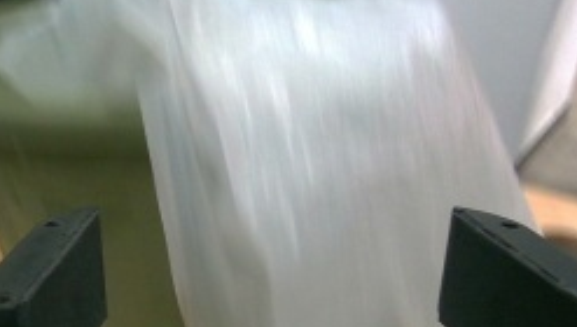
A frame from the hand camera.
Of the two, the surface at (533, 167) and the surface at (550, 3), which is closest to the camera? surface at (550, 3)
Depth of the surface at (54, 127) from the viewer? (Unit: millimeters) 136
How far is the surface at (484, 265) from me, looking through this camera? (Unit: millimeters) 90
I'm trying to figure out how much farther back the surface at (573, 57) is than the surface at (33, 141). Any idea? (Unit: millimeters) 1929
